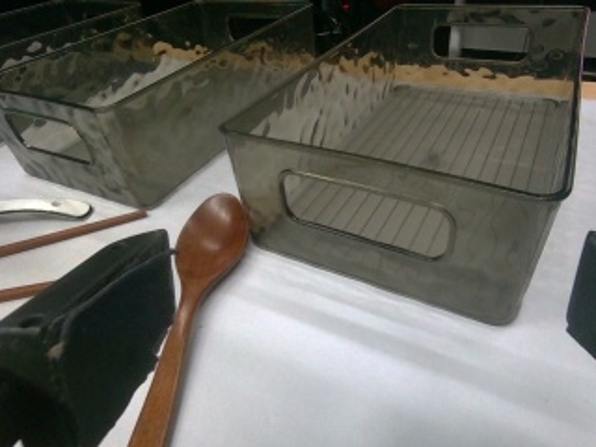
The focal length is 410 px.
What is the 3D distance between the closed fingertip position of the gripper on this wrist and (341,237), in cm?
8.9

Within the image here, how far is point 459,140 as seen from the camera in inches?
12.14

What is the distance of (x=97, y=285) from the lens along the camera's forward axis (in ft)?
0.218

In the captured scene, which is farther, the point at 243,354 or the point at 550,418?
the point at 243,354

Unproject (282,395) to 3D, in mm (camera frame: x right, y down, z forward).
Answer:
(-6, 73, 172)

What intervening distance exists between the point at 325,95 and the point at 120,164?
14.3 centimetres

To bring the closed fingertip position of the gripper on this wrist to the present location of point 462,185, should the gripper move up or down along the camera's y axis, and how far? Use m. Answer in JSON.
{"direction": "up", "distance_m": 0.021}

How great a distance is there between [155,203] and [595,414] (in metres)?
0.273

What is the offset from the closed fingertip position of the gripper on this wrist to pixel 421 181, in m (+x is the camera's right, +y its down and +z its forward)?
(0.031, -0.023, 0.043)

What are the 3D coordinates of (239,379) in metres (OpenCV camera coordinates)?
(-0.025, 0.069, 0.181)

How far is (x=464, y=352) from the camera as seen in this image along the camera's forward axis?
17.4 centimetres

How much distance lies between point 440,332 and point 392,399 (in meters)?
0.041

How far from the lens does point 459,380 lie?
0.541 ft

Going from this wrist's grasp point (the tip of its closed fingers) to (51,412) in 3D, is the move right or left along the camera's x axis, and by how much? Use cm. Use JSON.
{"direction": "left", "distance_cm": 5.2}

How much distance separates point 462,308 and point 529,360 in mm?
35

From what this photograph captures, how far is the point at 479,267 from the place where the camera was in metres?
0.167

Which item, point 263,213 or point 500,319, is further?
point 263,213

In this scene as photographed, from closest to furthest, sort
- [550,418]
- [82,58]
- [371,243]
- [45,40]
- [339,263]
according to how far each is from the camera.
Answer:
1. [550,418]
2. [371,243]
3. [339,263]
4. [82,58]
5. [45,40]

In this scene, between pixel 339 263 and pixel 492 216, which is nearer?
pixel 492 216

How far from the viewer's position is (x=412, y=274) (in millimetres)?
190

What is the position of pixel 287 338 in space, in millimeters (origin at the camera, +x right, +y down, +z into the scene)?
(-4, 54, 193)

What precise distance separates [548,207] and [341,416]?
0.367 feet

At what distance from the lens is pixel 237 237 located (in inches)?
9.22

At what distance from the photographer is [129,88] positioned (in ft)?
1.379

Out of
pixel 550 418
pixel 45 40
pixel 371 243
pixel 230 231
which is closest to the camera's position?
pixel 550 418

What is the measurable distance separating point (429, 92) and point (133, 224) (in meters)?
0.287

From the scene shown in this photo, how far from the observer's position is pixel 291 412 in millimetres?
165
